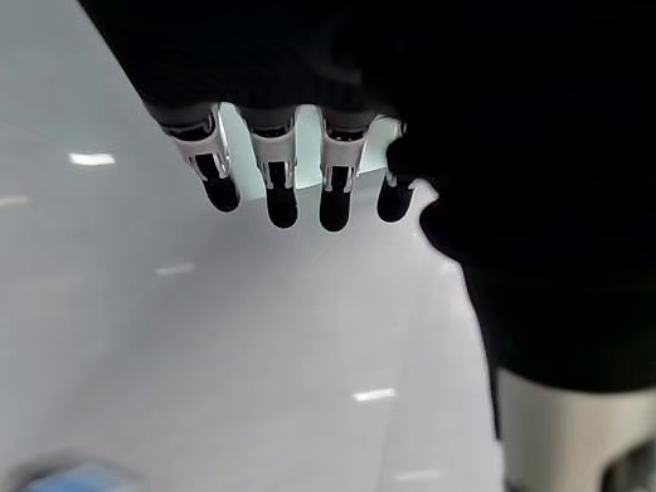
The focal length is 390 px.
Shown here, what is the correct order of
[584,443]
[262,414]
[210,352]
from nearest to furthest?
[584,443] → [262,414] → [210,352]

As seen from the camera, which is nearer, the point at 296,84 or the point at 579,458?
the point at 296,84

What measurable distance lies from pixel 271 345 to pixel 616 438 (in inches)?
36.95

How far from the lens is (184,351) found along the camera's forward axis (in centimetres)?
108.5

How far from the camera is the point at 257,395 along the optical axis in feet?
2.88

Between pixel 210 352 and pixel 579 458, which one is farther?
pixel 210 352

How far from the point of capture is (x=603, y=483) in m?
0.13

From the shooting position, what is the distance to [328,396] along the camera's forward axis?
821mm

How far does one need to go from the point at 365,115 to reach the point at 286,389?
0.86 m

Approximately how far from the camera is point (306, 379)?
879mm

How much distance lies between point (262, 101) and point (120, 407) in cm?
111.0

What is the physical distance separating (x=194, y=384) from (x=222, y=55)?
1017mm

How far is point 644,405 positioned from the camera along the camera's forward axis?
0.269ft

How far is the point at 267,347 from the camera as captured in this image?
3.284 ft

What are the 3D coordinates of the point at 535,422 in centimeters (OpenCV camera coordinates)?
(7.0, 6.0, 13.2)

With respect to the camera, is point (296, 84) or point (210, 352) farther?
point (210, 352)

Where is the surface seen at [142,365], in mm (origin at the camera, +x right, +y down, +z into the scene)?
(-521, 338, 1078)

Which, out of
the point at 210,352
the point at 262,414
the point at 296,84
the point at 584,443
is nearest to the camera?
the point at 296,84

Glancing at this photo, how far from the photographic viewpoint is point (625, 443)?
0.387 ft

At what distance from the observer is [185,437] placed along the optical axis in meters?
0.83

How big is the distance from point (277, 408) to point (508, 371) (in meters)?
0.81

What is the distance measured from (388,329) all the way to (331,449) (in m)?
0.32

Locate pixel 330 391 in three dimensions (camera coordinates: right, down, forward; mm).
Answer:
(5, 316, 830)
